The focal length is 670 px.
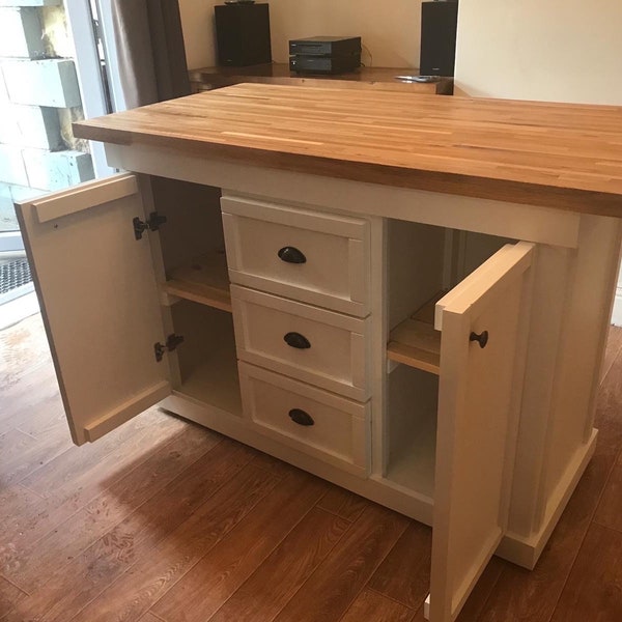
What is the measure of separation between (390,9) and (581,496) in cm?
203

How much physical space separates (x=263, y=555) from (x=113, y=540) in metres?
0.35

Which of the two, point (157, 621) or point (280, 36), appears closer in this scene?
point (157, 621)

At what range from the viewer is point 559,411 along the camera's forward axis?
131cm

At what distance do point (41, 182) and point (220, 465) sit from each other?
6.90 feet

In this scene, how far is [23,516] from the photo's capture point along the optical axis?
1.59 metres

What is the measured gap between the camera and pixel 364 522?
5.01 ft

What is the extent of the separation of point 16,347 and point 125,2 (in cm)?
127

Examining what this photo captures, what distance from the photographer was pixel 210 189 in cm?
192

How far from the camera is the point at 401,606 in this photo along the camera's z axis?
1.32m

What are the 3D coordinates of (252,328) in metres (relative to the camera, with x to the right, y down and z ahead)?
(-0.14, 0.04, 1.55)

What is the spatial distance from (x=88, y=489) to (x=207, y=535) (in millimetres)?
362

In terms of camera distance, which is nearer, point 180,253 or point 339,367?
point 339,367

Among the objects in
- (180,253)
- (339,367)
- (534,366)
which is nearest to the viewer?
(534,366)

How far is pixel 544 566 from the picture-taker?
139 centimetres

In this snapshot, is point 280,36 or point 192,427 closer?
point 192,427

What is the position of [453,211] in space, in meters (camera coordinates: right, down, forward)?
(0.24, -0.17, 1.12)

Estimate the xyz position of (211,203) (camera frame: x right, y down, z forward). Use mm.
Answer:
(-287, -311, 1936)

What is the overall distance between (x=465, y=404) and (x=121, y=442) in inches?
45.3

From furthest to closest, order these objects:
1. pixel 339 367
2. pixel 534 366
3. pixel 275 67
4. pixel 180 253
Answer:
pixel 275 67, pixel 180 253, pixel 339 367, pixel 534 366

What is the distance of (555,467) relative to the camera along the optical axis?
1.42 metres

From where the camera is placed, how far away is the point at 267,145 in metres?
1.29

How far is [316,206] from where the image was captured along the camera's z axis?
1.30 m
